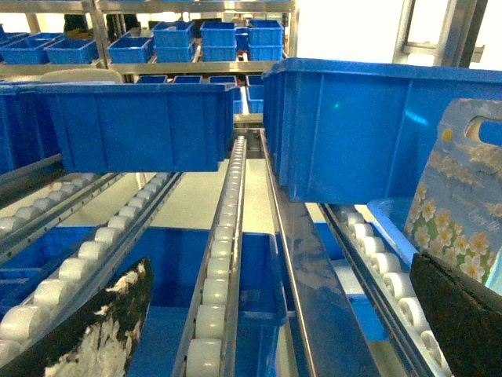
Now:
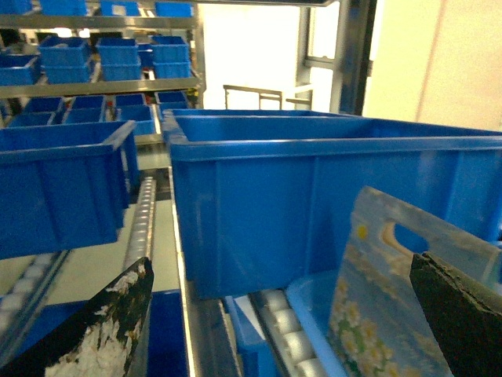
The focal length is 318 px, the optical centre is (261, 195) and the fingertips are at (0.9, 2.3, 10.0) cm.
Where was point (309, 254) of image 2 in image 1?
[392, 175]
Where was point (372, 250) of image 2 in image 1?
[454, 148]
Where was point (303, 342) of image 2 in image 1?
[377, 243]
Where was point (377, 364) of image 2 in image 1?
[447, 243]
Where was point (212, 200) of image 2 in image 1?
[315, 107]
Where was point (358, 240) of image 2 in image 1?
[442, 143]
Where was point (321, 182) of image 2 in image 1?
[411, 107]
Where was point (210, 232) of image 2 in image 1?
[308, 140]
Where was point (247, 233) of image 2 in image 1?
[339, 145]
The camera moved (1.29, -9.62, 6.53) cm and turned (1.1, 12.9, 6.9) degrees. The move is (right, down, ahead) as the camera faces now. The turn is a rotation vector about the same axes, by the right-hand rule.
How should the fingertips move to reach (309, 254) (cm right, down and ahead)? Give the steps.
Match in image 1: (392, 175)
Lens distortion: small
Corrected for the turn = (392, 175) rotated by (-1.1, -12.9, -6.9) degrees = (311, 172)
Disparity in y = 172 - 254 = -82 px
Pixels from centre = 172 - 195 = -23 px
Depth = (focal length * move down - pixels from centre * move ahead) / disparity = (318 * (-9.62) - (-23) * 6.53) / (-82) = (-3059.16 - (-150.19)) / (-82) = -2908.97 / (-82) = 35.5 cm
Right of the camera = (x - centre x) * depth / focal length = (309 - 261) * 35.5 / 318 = 5.4 cm
Down from the camera = (y - centre y) * depth / focal length = (254 - 195) * 35.5 / 318 = 6.6 cm
From the fingertips = (right, down, depth) - fingertips = (5.4, 6.6, 35.5) - (0.9, 2.3, 10.0) = (4.5, 4.3, 25.5) cm
Between the fingers? no
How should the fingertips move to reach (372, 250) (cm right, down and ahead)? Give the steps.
Match in image 1: (454, 148)
Lens distortion: small
Corrected for the turn = (454, 148) rotated by (-1.1, -12.9, -6.9) degrees = (361, 142)
Disparity in y = 142 - 250 = -108 px
Pixels from centre = 142 - 195 = -53 px
Depth = (focal length * move down - pixels from centre * move ahead) / disparity = (318 * (-9.62) - (-53) * 6.53) / (-108) = (-3059.16 - (-346.09)) / (-108) = -2713.07 / (-108) = 25.1 cm
Right of the camera = (x - centre x) * depth / focal length = (372 - 261) * 25.1 / 318 = 8.8 cm
Down from the camera = (y - centre y) * depth / focal length = (250 - 195) * 25.1 / 318 = 4.3 cm
From the fingertips = (right, down, depth) - fingertips = (8.8, 4.3, 25.1) - (0.9, 2.3, 10.0) = (7.9, 2.0, 15.1) cm
Between the fingers? no
